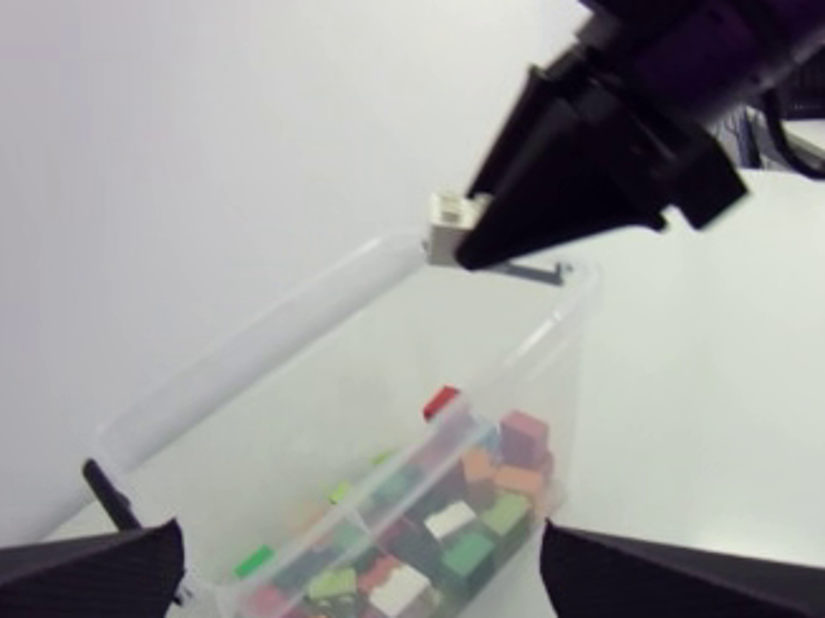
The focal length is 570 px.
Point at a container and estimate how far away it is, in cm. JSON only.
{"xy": [359, 508], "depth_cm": 21.8}
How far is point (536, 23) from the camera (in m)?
0.813
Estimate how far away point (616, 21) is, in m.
0.146
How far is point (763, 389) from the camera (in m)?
0.415
